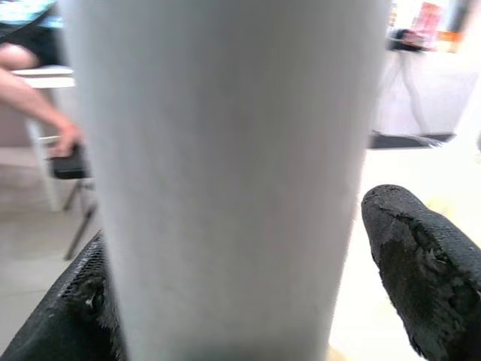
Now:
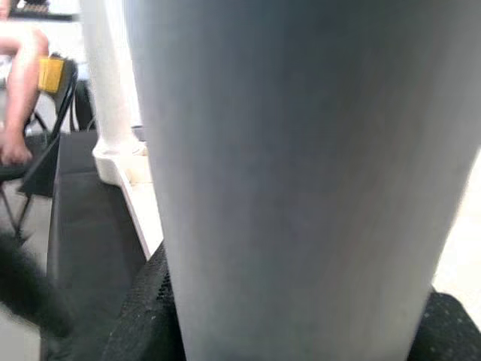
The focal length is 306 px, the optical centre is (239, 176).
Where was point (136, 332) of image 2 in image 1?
on the gripper
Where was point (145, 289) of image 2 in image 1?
on the gripper
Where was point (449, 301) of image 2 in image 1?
on the gripper
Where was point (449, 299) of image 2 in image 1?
on the gripper
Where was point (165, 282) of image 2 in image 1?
on the gripper
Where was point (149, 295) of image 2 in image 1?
on the gripper
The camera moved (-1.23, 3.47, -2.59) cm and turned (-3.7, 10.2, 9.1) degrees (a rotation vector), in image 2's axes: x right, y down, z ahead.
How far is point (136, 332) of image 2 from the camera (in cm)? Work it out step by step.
In image 1: it moves with the camera, so can't triangulate
Estimated depth ≈ 6.1 cm
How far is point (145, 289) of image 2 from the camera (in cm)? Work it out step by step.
In image 1: it moves with the camera, so can't triangulate
Estimated depth ≈ 6.8 cm
